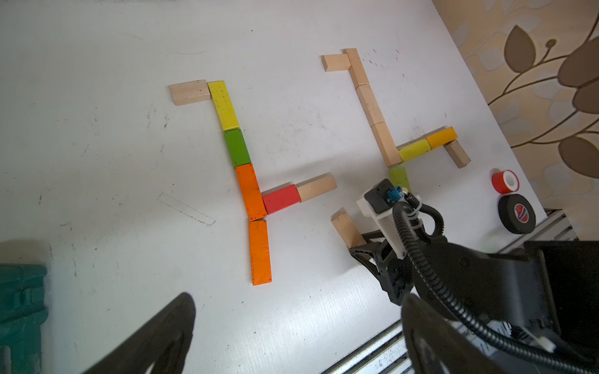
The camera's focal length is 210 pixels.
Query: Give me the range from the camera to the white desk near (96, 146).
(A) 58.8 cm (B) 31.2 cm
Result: B
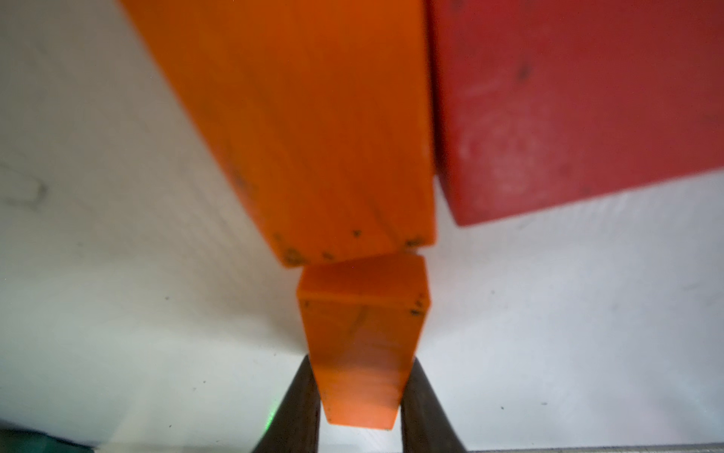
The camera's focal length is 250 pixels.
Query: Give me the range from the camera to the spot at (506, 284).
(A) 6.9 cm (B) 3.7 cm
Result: A
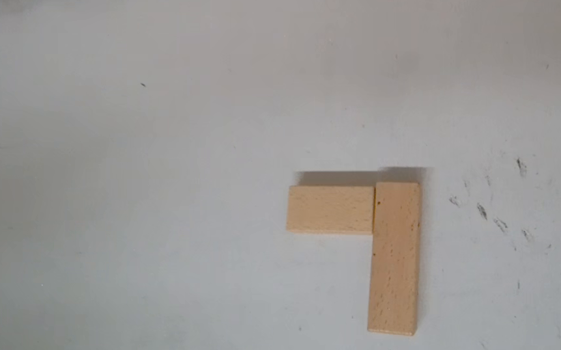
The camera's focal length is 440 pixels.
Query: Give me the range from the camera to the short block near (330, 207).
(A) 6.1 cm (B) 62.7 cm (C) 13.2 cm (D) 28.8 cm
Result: D
